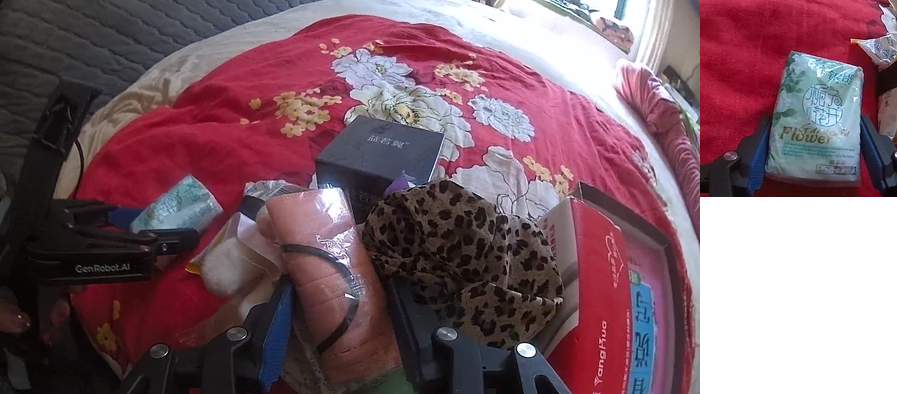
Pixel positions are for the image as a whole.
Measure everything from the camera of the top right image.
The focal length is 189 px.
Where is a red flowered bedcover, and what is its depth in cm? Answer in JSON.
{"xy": [711, 27], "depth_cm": 12.6}
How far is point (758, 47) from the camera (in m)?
0.135
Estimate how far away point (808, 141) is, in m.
0.089
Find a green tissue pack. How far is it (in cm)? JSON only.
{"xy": [816, 126], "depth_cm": 9.3}
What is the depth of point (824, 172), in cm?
8.4
